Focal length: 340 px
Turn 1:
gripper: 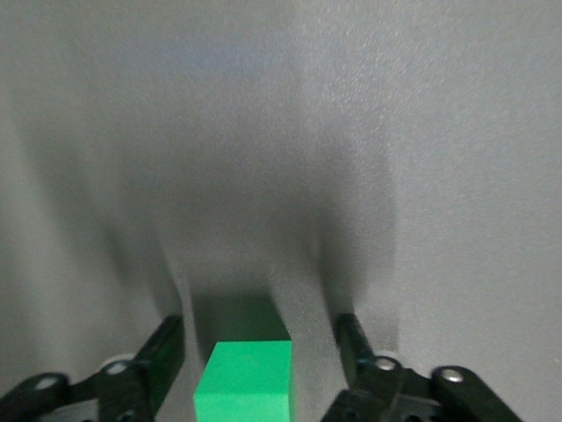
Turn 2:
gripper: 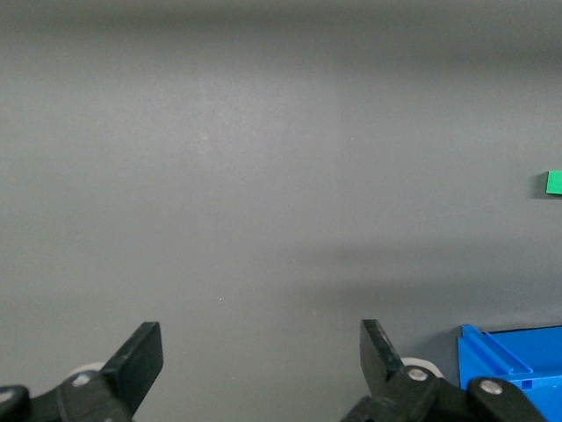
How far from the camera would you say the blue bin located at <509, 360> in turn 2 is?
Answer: 18.3 inches
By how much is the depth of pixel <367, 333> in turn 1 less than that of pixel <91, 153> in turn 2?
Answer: 15.8 inches
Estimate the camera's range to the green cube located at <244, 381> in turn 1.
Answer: 5.0 inches
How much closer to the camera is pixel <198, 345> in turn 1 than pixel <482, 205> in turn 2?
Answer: 15.5 inches
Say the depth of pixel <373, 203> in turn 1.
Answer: 5.2 inches
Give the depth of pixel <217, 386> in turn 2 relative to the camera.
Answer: 23.2 inches
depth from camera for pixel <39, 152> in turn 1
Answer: 5.3 inches
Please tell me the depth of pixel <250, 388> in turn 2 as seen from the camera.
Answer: 23.1 inches
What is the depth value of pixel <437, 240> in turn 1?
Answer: 5.2 inches
